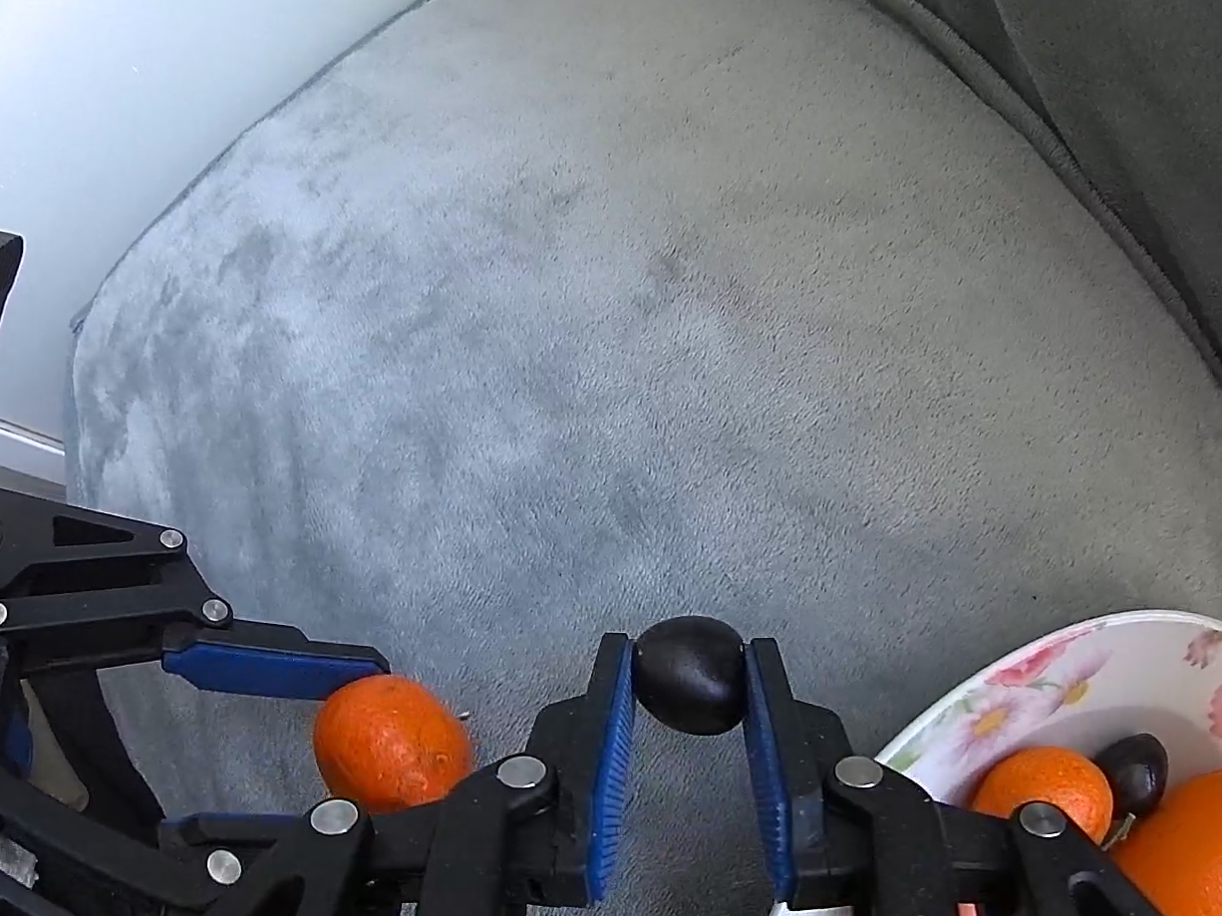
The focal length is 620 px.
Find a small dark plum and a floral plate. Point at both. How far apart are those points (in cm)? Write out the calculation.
Small dark plum: pixel (690, 674), depth ≈ 11.0 cm
Floral plate: pixel (1126, 659), depth ≈ 11.6 cm
Difference in the image plane ≈ 10.6 cm
Depth difference = 11.6 - 11.0 = 0.6 cm
Total distance = √(difference in the image plane² + depth difference²) = √(10.6² + 0.6²) = 10.6 cm
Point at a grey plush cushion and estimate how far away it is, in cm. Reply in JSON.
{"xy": [678, 370], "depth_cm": 17.0}
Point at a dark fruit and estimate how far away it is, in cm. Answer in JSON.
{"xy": [1138, 768], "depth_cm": 11.0}
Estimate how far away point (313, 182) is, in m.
0.208
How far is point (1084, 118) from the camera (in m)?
0.142
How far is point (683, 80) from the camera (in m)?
0.193
